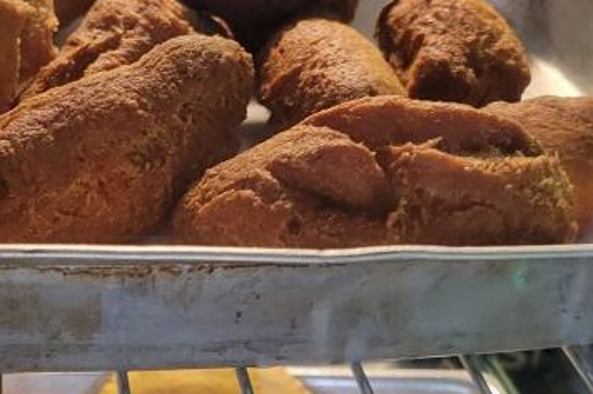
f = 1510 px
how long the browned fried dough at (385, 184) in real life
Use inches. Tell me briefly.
Estimated 5.0 in.

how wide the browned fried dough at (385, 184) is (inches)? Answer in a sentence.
I'd put it at 1.9 in.

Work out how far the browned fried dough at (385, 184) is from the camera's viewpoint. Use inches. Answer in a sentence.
The browned fried dough at (385, 184) sits about 19.6 in away.

